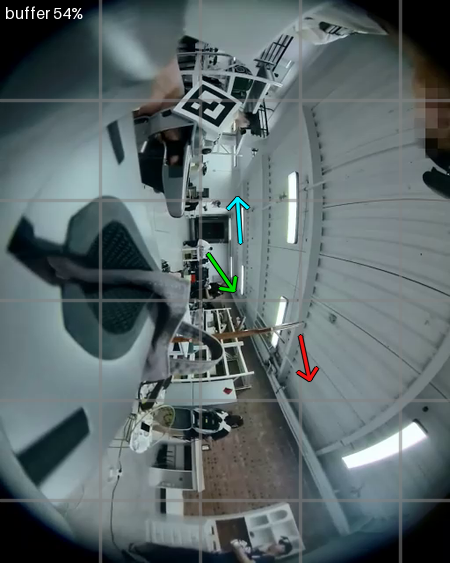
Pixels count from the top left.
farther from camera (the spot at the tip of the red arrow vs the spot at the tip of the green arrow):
spot at the tip of the green arrow
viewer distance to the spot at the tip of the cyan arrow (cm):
474
